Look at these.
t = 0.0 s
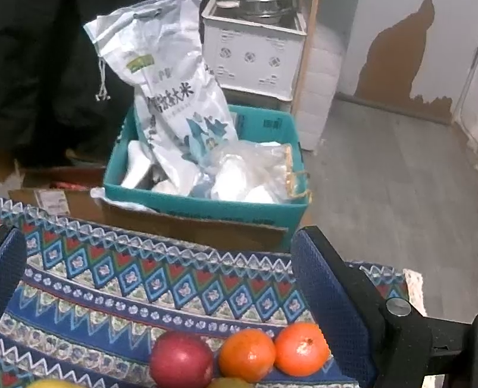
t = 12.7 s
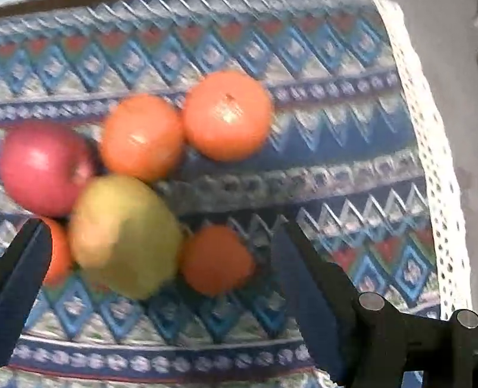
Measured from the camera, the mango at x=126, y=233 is 21.1 centimeters away.
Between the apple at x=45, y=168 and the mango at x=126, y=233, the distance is 6.9 centimeters.
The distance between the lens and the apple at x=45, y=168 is 21.2 centimeters.
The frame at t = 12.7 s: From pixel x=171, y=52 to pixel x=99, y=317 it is 22.7 centimeters.
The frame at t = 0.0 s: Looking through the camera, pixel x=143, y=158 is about 67.9 centimeters away.
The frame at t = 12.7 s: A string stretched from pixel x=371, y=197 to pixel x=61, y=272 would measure 23.3 centimeters.
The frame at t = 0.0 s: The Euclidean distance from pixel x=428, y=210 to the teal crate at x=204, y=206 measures 96.2 centimeters.
